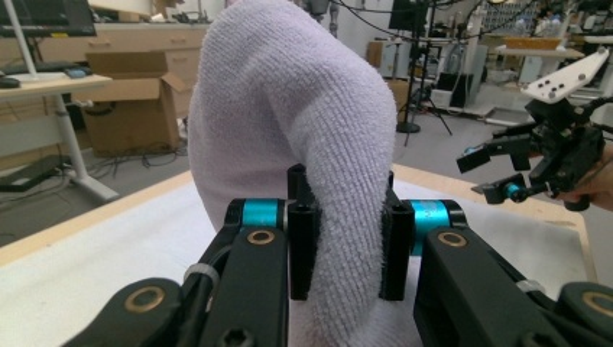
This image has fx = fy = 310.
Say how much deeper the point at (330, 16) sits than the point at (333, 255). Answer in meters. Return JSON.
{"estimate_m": 3.48}
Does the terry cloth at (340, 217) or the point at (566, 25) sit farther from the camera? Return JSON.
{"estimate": "point at (566, 25)"}
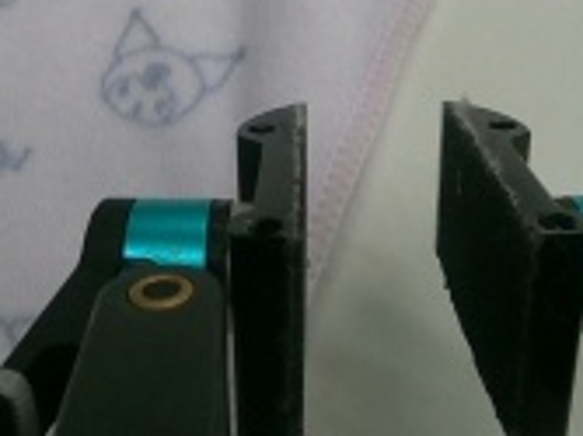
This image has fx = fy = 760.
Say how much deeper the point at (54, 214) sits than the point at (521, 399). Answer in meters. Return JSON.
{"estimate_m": 0.06}
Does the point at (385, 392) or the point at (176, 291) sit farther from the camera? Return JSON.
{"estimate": "point at (385, 392)"}
